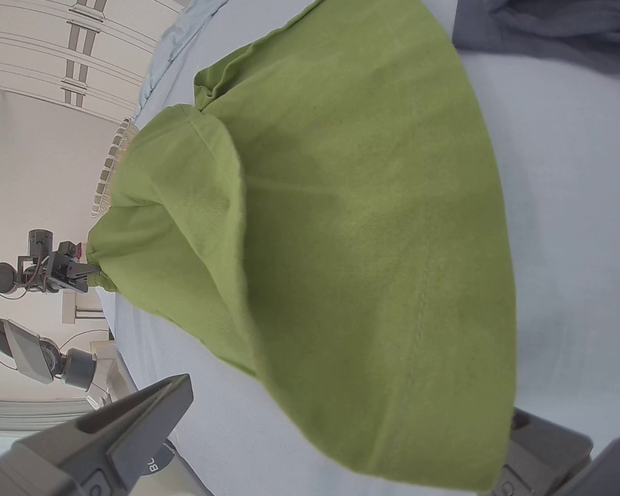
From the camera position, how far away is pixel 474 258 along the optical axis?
74 millimetres

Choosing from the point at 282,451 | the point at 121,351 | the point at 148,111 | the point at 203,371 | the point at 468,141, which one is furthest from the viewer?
the point at 148,111

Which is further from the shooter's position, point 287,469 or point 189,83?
point 189,83

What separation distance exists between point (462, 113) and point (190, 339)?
8.95 inches

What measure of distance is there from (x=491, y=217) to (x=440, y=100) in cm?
5.4

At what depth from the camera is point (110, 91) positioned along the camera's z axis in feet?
4.16

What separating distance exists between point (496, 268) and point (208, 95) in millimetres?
256

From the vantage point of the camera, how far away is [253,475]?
0.11 meters

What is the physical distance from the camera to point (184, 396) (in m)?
0.07

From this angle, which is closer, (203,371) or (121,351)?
(203,371)

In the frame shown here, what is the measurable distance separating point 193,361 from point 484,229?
20.9 cm

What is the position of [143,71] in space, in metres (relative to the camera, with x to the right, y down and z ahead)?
(-1.119, -1.258, 1.153)

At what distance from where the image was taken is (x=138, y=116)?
3.051 feet

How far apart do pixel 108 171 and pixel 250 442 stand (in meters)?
0.54

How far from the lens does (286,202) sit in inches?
4.77

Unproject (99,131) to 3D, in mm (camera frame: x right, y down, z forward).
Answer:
(-2023, -1195, 1621)

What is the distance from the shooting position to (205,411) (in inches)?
5.70

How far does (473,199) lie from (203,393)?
208 mm

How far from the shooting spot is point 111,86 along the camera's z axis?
1215mm

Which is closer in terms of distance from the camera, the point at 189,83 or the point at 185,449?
the point at 185,449

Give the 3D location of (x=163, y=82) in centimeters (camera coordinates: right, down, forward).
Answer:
(-48.5, -57.4, 60.8)

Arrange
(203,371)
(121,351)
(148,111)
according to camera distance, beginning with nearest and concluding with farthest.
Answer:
(203,371) → (121,351) → (148,111)

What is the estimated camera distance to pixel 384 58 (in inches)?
3.83
